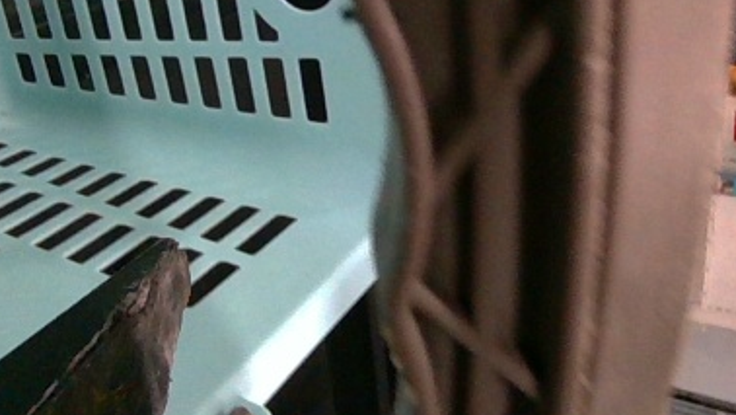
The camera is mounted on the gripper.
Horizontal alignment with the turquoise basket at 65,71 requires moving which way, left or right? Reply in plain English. Relative to the gripper, the turquoise basket at 65,71 is on the left.
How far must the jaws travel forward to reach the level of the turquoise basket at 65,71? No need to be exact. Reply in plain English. In the pointing direction, the distance still to close between the jaws and the turquoise basket at 65,71 is 217 mm.
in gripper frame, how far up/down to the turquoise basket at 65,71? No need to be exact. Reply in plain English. The up/down offset of the turquoise basket at 65,71 from the tool axis, in the gripper's own frame, is 81 mm down.
